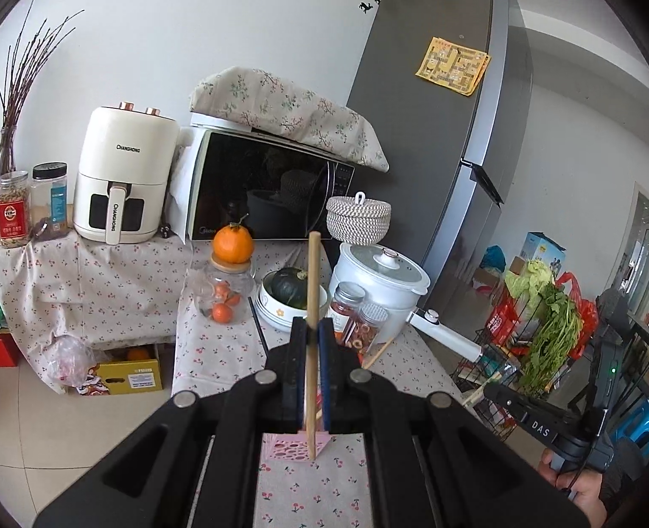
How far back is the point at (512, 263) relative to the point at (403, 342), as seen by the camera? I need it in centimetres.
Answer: About 47.9 cm.
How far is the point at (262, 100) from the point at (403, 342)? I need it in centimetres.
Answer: About 66.1 cm.
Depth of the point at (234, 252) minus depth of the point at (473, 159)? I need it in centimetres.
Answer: About -18.4 cm.
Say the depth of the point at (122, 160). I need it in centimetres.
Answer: About 36.9 cm.
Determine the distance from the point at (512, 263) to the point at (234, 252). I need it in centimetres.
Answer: About 134.4 cm.
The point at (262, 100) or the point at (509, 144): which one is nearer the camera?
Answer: The point at (262, 100).
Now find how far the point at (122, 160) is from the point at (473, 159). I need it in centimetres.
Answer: About 89.5 cm.
